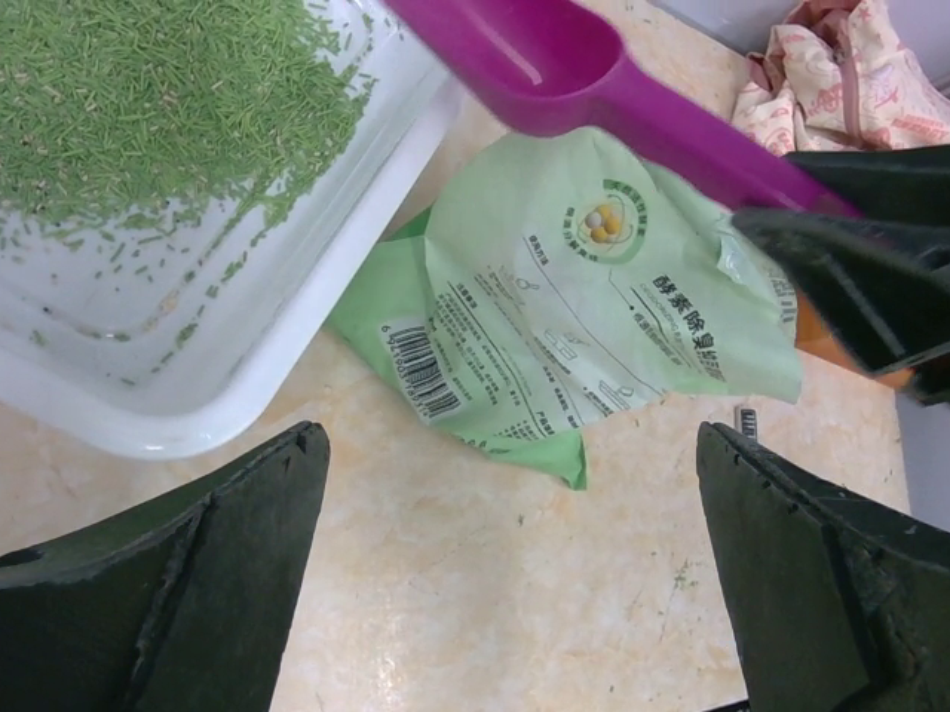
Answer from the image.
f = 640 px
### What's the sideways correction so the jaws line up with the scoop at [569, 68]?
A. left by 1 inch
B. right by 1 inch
B.

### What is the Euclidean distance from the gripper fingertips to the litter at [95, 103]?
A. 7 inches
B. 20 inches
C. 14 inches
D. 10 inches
C.

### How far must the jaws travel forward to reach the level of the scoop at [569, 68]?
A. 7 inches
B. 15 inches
A.

